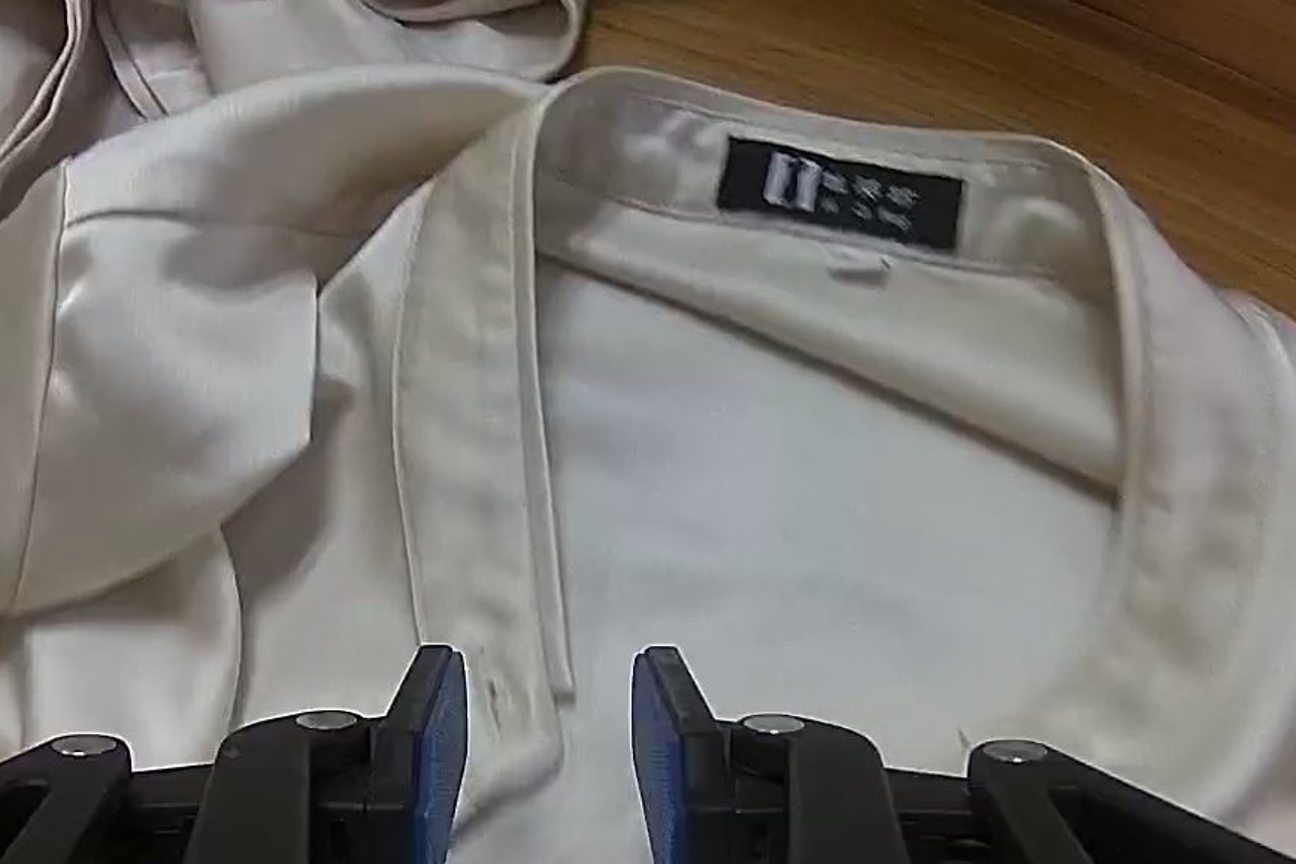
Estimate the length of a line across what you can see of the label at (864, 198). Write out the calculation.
Real span ≈ 5.6 cm
Edges: (722, 171), (958, 216)
Span in pixels = sqrt((958 - 722)^2 + (216 - 171)^2) = 240 px
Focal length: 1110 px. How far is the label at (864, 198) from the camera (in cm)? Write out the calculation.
Depth = focal length * real span / span in pixels = 1110 * 5.6 / 240 = 25.9 cm
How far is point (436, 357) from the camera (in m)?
0.229
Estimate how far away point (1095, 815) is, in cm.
7.6
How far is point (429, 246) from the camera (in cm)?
23.6
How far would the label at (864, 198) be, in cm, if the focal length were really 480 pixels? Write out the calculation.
Depth = focal length * real span / span in pixels = 480 * 5.6 / 240 = 11.2 cm
